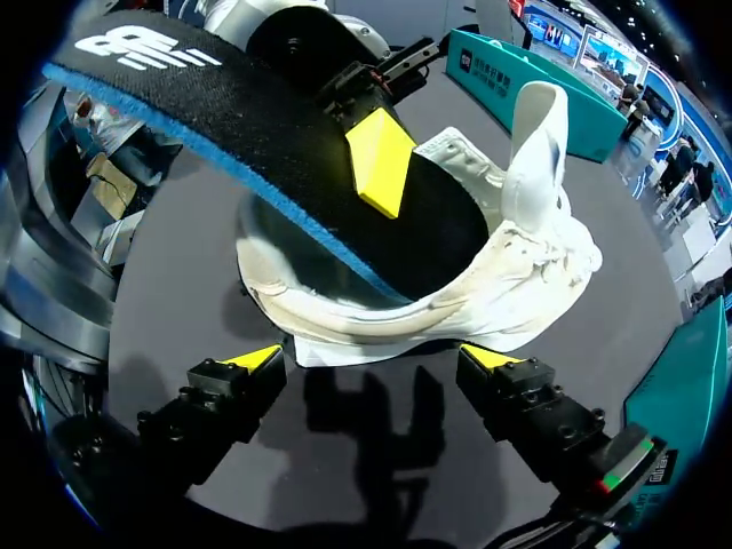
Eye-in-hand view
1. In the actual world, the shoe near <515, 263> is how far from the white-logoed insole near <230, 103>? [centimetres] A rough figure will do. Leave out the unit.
12
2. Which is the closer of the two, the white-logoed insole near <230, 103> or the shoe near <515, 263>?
white-logoed insole
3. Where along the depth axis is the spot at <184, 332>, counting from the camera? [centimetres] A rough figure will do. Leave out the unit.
17
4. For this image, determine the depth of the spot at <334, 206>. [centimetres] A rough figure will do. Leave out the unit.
7
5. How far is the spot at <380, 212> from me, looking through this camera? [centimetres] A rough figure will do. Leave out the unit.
9
